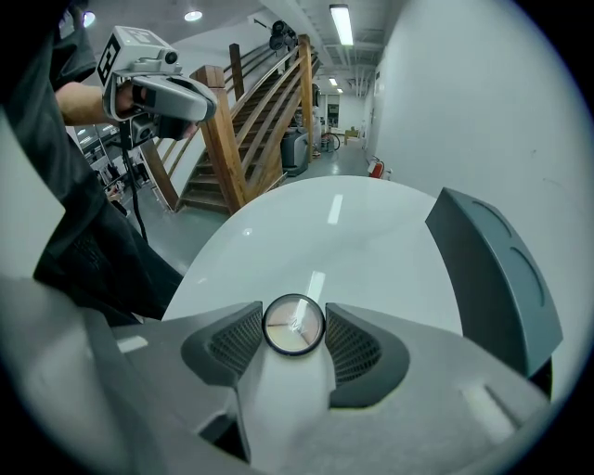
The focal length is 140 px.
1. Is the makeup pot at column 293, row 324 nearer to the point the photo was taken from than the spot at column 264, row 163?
yes
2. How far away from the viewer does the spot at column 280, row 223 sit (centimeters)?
The depth is 21 cm.
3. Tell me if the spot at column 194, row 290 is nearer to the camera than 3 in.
no
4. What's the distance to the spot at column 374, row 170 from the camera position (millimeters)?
I'd say 1473 mm.
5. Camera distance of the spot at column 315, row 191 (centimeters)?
28 cm.
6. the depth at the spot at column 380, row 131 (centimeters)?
Somewhere near 163 cm.
